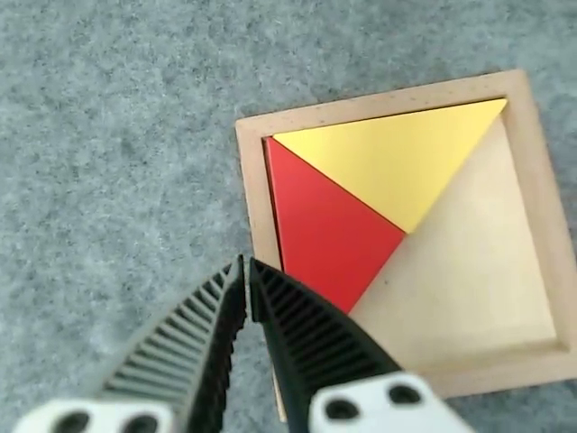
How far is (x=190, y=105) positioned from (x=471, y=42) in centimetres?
12.7

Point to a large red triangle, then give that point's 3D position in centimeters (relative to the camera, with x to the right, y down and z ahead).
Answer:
(328, 229), at (1.7, 0.5, 16.1)

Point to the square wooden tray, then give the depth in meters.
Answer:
[533,207], 0.164 meters

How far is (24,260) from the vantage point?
0.576 feet

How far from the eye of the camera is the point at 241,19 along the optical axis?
18.8cm

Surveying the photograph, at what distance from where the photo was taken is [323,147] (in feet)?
0.546

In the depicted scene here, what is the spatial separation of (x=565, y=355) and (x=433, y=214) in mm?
70

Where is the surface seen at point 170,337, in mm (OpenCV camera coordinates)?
(-26, 27, 93)

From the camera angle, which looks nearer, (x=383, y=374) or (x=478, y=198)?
(x=383, y=374)

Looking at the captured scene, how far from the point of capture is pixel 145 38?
0.189m

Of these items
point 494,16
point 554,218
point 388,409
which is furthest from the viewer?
point 494,16

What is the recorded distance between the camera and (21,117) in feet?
0.608

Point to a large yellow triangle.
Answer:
(396, 161)

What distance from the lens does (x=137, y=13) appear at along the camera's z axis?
0.191 meters

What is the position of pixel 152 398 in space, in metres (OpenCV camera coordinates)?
(-0.025, 0.034, 0.077)

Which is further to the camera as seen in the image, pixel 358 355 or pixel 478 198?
pixel 478 198

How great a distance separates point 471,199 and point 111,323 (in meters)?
0.158

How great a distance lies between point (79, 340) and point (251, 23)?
157mm

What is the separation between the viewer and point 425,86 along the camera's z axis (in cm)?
16.8

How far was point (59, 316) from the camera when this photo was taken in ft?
0.562
